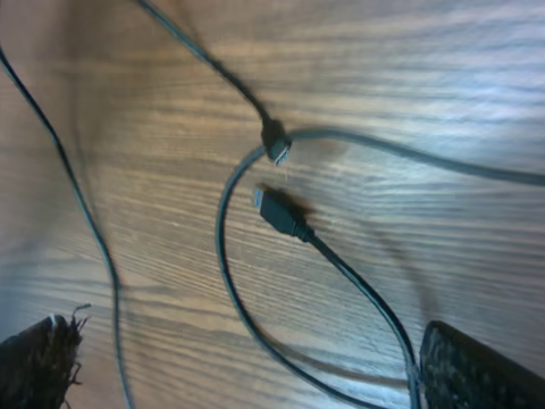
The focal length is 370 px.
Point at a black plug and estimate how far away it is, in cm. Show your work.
Location: (282, 211)
Endpoints: (256, 190), (311, 238)
Apparent size = sqrt((311 - 256)**2 + (238 - 190)**2) = 73 px
Physical size ~ 4.3 cm
Depth = focal length * physical size / apparent size = 370 * 4.3 / 73 = 21.8 cm
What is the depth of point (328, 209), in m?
0.193
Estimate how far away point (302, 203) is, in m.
0.201
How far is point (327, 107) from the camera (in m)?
0.188
